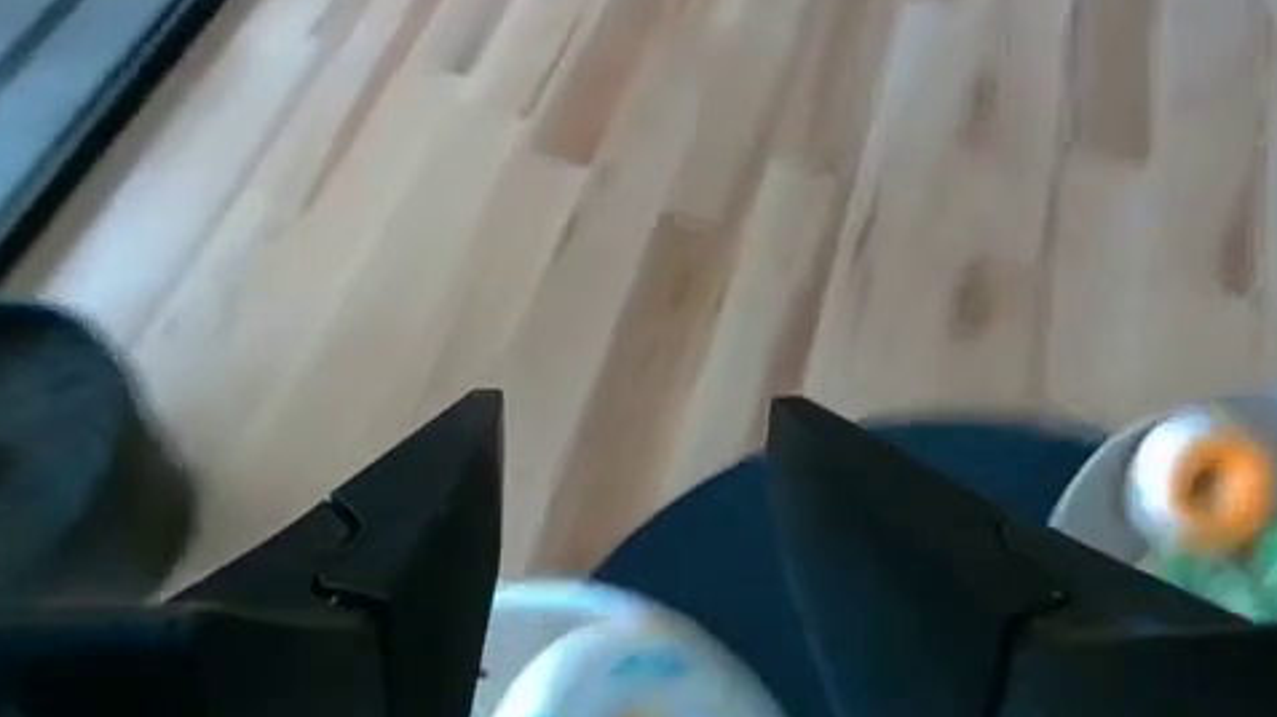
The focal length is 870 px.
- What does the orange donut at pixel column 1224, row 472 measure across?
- 3.7cm
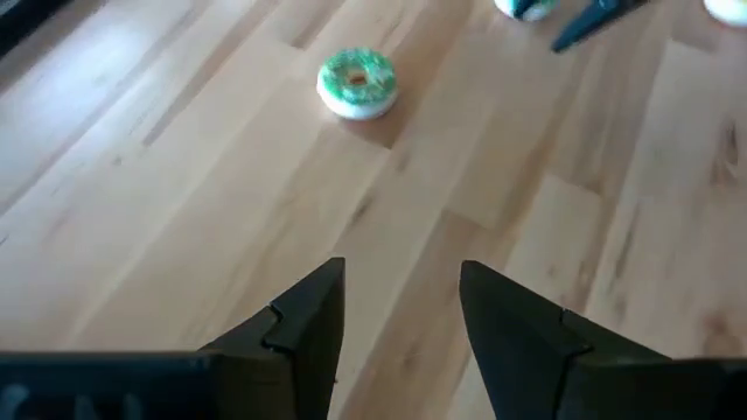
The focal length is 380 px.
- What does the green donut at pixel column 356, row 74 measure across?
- 4.8cm
